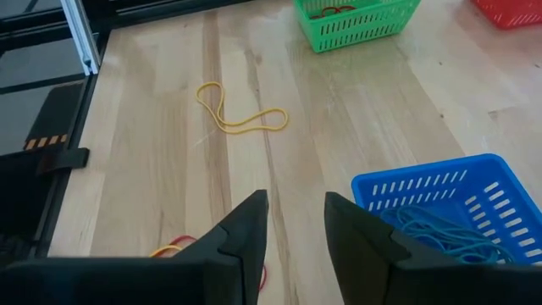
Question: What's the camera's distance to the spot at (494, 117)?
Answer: That's 285 millimetres.

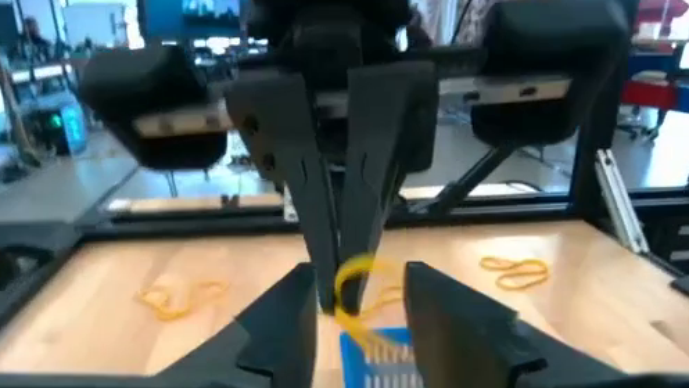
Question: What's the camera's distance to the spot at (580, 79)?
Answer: That's 162 millimetres.

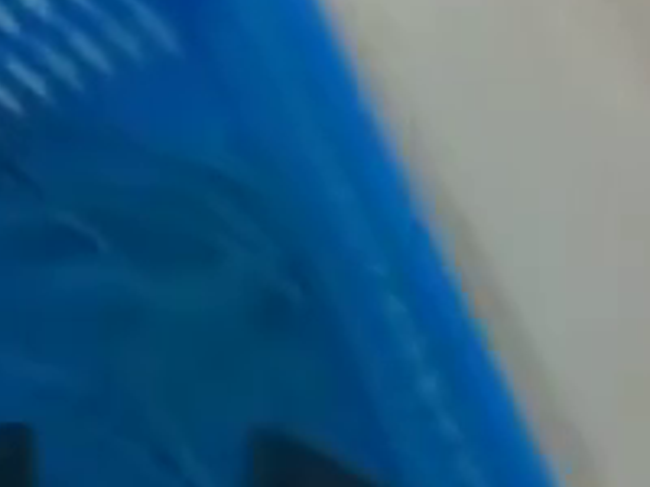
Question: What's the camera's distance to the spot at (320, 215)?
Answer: That's 202 millimetres.

